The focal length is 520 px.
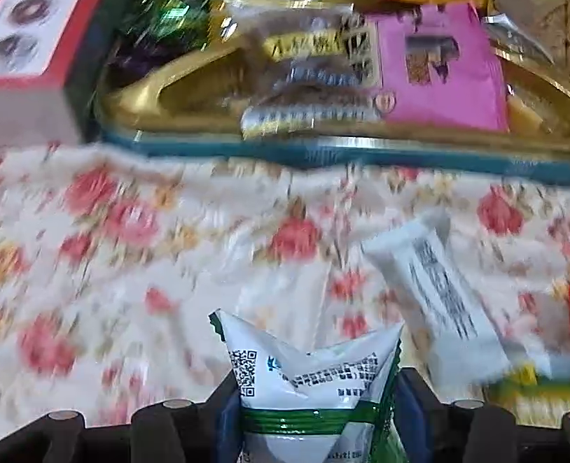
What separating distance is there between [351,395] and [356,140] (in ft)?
0.463

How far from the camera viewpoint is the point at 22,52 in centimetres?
22.2

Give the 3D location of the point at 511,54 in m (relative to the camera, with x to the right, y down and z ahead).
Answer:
(0.123, -0.100, 0.259)

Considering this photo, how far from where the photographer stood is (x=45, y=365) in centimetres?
20.0

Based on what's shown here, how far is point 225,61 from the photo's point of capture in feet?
0.833

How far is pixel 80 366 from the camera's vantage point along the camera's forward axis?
7.92 inches

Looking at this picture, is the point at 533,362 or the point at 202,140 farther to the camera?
the point at 202,140

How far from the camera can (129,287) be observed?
0.222 m

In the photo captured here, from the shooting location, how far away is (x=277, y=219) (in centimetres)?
23.9

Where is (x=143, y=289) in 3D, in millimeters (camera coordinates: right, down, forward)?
(-62, 25, 222)

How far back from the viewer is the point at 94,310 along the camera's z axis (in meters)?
0.215

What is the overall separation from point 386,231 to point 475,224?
0.154 feet

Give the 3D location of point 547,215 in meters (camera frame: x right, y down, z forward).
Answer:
(0.133, -0.009, 0.241)

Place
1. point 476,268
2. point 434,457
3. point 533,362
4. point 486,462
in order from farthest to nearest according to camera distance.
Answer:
point 476,268, point 533,362, point 434,457, point 486,462

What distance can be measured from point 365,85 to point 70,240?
6.27 inches

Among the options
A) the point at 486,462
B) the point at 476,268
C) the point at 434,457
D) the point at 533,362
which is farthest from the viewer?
the point at 476,268

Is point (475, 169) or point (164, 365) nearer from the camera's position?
point (164, 365)

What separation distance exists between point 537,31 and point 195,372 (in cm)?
26.4

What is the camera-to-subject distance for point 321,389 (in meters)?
0.128

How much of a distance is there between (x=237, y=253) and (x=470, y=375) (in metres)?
0.113

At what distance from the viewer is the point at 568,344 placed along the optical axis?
0.209 meters

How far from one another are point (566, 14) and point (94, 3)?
0.280 m
